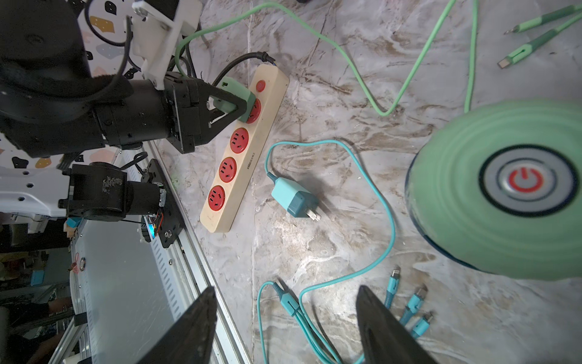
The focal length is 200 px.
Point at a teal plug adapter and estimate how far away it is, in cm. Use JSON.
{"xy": [294, 197], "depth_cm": 22.6}
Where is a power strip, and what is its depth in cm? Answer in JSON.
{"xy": [269, 84], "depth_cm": 29.1}
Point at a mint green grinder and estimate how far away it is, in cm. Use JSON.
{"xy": [494, 200], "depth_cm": 9.0}
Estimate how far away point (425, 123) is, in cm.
20.5
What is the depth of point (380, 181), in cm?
21.9
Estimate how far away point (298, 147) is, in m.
0.280
